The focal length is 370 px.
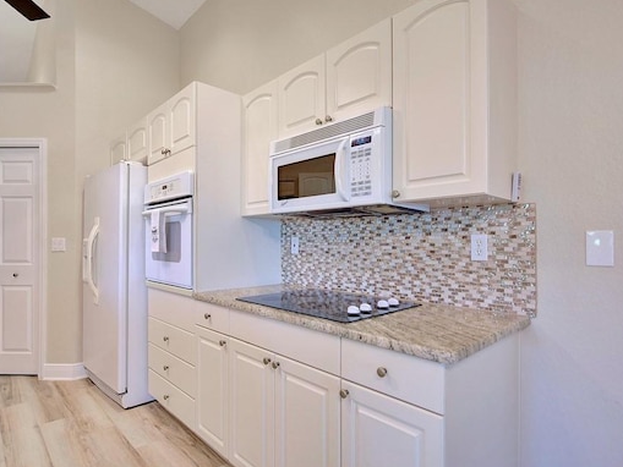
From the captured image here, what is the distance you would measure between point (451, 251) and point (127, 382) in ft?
7.46

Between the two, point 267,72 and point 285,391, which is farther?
point 267,72

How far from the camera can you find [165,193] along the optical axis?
233 centimetres

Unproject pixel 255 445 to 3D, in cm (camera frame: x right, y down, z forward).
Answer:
(-25, 94, 164)

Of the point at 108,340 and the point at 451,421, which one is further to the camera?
the point at 108,340

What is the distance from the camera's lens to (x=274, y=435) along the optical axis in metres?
1.53

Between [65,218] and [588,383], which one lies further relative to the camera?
[65,218]

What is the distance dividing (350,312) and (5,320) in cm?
342

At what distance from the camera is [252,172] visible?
225cm

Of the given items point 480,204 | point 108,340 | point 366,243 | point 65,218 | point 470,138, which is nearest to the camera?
point 470,138

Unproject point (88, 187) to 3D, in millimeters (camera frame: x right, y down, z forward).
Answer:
(-1778, -365, 3084)

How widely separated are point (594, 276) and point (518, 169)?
485mm

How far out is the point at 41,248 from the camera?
328 centimetres

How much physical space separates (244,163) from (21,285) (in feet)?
8.18

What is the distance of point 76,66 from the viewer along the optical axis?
3.28m

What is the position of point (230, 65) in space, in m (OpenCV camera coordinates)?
(-0.65, -1.36, 3.09)

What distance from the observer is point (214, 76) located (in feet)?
10.8

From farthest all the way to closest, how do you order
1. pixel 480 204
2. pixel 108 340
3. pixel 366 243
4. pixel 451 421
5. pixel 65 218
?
pixel 65 218 → pixel 108 340 → pixel 366 243 → pixel 480 204 → pixel 451 421

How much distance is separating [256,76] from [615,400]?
109 inches

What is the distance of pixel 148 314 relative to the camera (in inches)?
103

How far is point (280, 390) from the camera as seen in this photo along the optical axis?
151 cm

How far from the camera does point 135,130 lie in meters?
2.94

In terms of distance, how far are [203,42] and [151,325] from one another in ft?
8.32
